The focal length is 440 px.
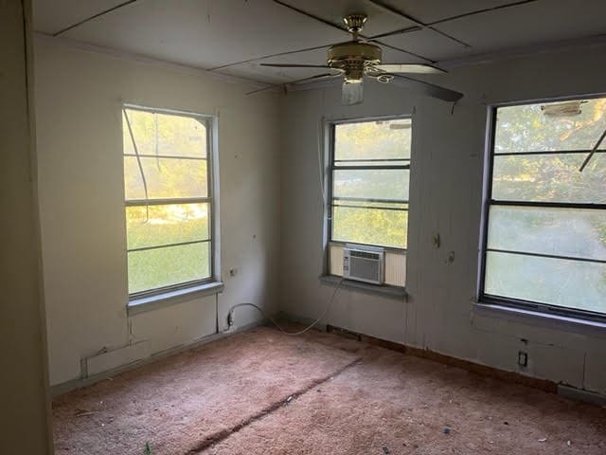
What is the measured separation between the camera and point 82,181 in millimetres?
3275

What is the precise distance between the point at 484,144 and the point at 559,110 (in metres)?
0.55

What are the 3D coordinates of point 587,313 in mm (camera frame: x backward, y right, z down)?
(-3217, 2067, 623)

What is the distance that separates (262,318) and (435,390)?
2.08m

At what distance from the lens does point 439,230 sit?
380 cm

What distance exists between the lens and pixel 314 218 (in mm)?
4633

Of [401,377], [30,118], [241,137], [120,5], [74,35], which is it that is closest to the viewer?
[30,118]

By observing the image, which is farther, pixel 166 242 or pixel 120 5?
pixel 166 242

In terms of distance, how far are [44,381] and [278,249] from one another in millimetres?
3787

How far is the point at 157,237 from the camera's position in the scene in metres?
3.85

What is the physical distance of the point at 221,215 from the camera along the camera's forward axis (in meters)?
4.28

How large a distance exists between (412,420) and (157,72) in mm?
3294

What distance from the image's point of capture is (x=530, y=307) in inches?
136

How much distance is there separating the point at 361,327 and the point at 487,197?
1.74 metres

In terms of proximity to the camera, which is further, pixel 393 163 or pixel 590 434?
pixel 393 163

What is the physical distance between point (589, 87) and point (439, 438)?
2.54 meters

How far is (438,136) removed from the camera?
374 cm

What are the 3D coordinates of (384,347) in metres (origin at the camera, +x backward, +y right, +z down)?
(-4.23, 0.78, 1.14)

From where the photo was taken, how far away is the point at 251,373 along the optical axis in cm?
365

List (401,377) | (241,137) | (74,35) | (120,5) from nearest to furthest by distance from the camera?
(120,5)
(74,35)
(401,377)
(241,137)

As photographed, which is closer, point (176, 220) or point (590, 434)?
point (590, 434)

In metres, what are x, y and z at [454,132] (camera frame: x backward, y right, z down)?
(-3.64, 1.25, -0.78)

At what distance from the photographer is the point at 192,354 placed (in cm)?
400
